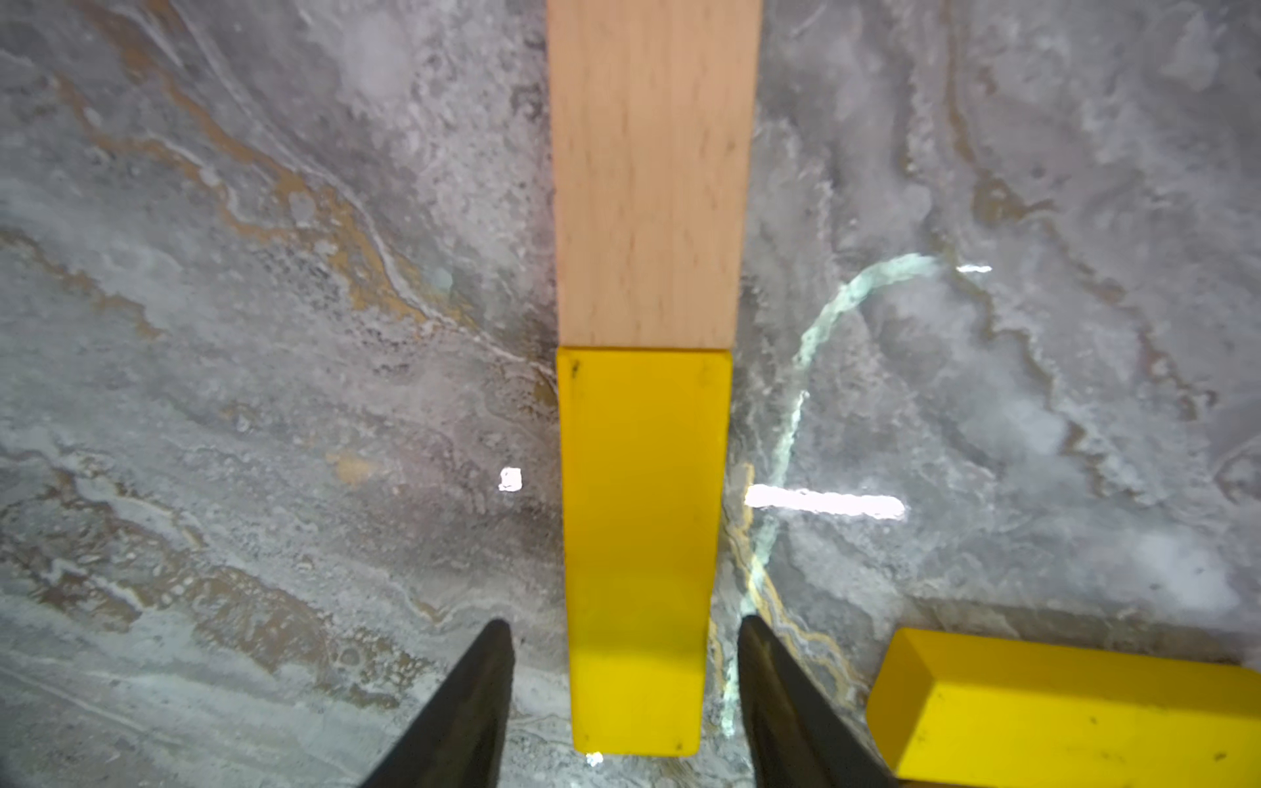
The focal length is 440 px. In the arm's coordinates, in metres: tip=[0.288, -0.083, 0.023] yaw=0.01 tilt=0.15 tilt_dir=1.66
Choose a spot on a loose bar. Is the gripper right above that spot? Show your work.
Loose bar: pixel (1064, 709)
Spot straight below the gripper: (626, 637)
Gap right in the picture ≈ 0.095 m
Gap up in the picture ≈ -0.014 m
Picture right, in the arm's axes = (cos(yaw), sin(yaw)) = (cos(0.01), sin(0.01)) = (1.000, 0.010)
Picture up, in the arm's axes = (-sin(yaw), cos(yaw)) = (-0.010, 1.000)
Move = gap right * picture right + gap up * picture up = 0.095 * (1.000, 0.010) + (-0.014) * (-0.010, 1.000) = (0.095, -0.013) m
New position = tip + move = (0.288, -0.083) + (0.095, -0.013) = (0.383, -0.096) m
Length of the move = sqrt(0.095^2 + (-0.013)^2) = 0.096 m
Lined up (within 0.02 m)? 0.096 >= 0.02, so no
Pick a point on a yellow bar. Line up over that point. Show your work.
Yellow bar: pixel (641, 546)
Spot straight below the gripper: (626, 637)
Gap right in the picture ≈ 0.002 m
Gap up in the picture ≈ 0.024 m
Picture right, in the arm's axes = (cos(yaw), sin(yaw)) = (cos(0.01), sin(0.01)) = (1.000, 0.010)
Picture up, in the arm's axes = (-sin(yaw), cos(yaw)) = (-0.010, 1.000)
Move = gap right * picture right + gap up * picture up = 0.002 * (1.000, 0.010) + 0.024 * (-0.010, 1.000) = (0.002, 0.024) m
New position = tip + move = (0.288, -0.083) + (0.002, 0.024) = (0.290, -0.059) m
Length of the move = sqrt(0.002^2 + 0.024^2) = 0.024 m
Already lined up (within 0.02 m)? 0.024 >= 0.02, so no
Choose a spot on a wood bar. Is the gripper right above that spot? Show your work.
Wood bar: pixel (653, 169)
Spot straight below the gripper: (626, 637)
Gap right in the picture ≈ 0.004 m
Gap up in the picture ≈ 0.086 m
Picture right, in the arm's axes = (cos(yaw), sin(yaw)) = (cos(0.01), sin(0.01)) = (1.000, 0.010)
Picture up, in the arm's axes = (-sin(yaw), cos(yaw)) = (-0.010, 1.000)
Move = gap right * picture right + gap up * picture up = 0.004 * (1.000, 0.010) + 0.086 * (-0.010, 1.000) = (0.003, 0.086) m
New position = tip + move = (0.288, -0.083) + (0.003, 0.086) = (0.291, 0.003) m
Length of the move = sqrt(0.003^2 + 0.086^2) = 0.086 m
Lined up (within 0.02 m)? 0.086 >= 0.02, so no
